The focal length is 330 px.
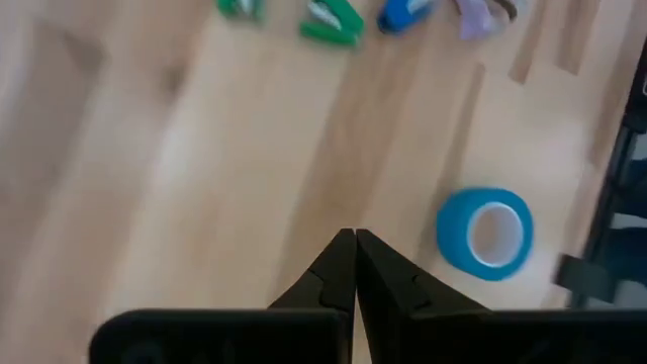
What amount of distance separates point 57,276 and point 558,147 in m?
0.351

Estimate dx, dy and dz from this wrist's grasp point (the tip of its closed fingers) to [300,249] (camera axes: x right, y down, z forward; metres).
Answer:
(-0.026, 0.022, 0.102)

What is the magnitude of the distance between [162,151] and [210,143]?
28 millimetres

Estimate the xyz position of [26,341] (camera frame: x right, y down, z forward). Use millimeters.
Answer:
(-164, 86, 179)

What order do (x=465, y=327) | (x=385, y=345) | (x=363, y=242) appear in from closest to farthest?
1. (x=465, y=327)
2. (x=385, y=345)
3. (x=363, y=242)

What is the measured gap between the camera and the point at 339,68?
21.5cm

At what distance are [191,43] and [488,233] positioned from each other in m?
0.224

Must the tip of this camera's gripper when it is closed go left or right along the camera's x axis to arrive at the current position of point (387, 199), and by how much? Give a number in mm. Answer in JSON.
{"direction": "right", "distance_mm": 32}

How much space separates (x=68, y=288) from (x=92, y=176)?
0.065 m

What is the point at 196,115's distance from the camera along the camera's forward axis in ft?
0.642

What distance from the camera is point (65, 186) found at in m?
0.181

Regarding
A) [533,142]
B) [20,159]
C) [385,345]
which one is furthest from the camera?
[533,142]

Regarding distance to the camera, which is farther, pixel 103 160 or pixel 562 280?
pixel 562 280

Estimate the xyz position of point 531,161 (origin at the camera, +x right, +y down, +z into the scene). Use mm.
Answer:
(158, -18, 250)

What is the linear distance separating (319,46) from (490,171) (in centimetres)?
15.3

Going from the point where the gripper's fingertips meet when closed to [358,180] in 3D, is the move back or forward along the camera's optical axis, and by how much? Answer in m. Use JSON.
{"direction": "forward", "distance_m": 0.110}

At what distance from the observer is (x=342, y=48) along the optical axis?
0.215 m

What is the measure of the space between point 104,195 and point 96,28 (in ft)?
0.310

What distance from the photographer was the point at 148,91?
0.189m

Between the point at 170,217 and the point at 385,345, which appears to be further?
the point at 170,217

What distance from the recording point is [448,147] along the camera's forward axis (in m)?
0.234

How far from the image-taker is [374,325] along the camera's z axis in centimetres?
8.1

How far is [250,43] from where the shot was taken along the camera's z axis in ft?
0.662

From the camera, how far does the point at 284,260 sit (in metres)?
0.210

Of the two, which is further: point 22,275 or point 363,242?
point 22,275

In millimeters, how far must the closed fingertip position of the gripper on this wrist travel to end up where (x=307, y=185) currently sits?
106

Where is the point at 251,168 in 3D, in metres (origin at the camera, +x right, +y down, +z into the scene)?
(-0.046, -0.010, 0.204)
